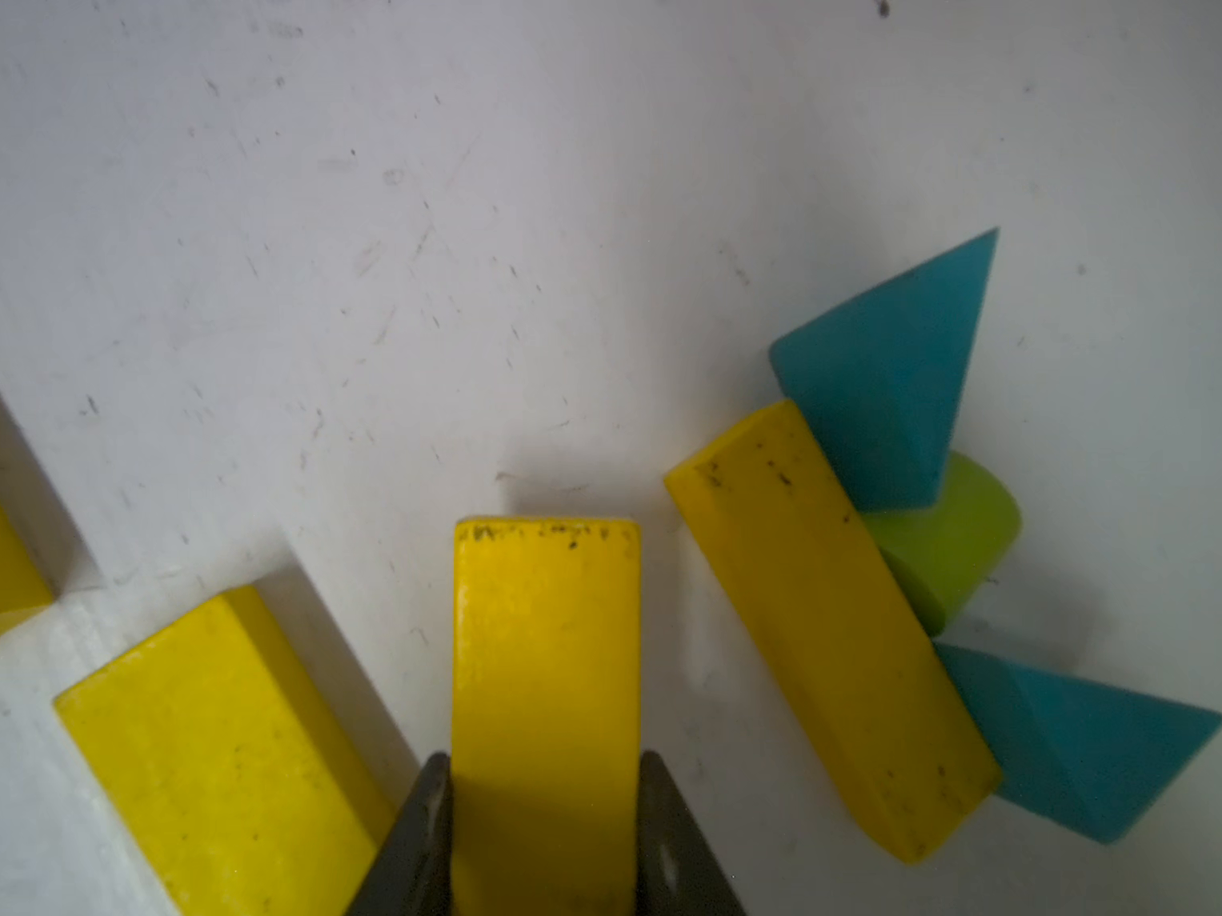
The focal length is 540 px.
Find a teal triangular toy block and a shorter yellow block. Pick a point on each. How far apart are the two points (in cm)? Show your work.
Teal triangular toy block: pixel (1089, 745), depth: about 10.5 cm
Shorter yellow block: pixel (241, 788), depth: about 9.1 cm
Difference across the image: about 15.8 cm
Depth difference = 10.5 - 9.1 = 1.4 cm
Total distance = sqrt(difference across the image^2 + depth difference^2) = sqrt(15.8^2 + 1.4^2) = 15.9 cm
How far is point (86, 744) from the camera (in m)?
0.086
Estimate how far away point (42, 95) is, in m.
0.104
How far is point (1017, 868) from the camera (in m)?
0.132
